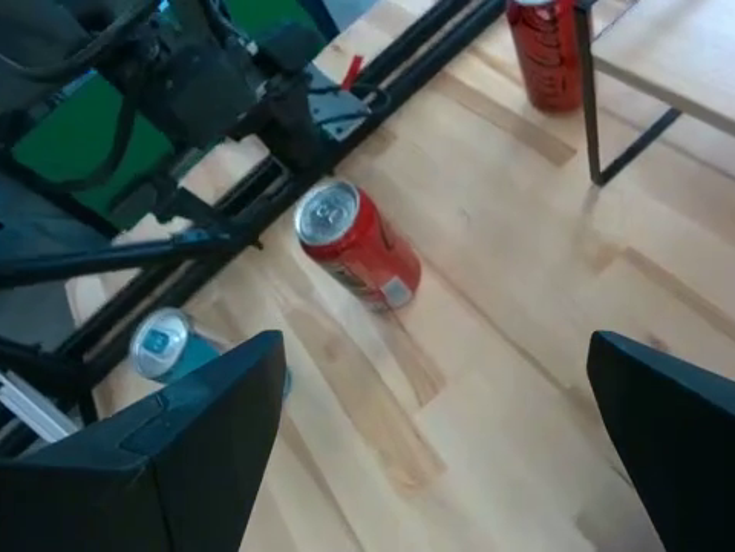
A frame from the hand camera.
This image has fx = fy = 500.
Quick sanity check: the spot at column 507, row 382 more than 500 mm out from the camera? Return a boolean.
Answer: false
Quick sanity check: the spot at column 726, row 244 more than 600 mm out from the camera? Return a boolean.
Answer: false
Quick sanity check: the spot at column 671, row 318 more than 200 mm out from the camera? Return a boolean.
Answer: true
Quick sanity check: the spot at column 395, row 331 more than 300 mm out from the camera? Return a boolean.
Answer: true
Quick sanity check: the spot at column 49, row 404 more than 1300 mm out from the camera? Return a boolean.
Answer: false
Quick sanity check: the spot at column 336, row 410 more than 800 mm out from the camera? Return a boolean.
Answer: false
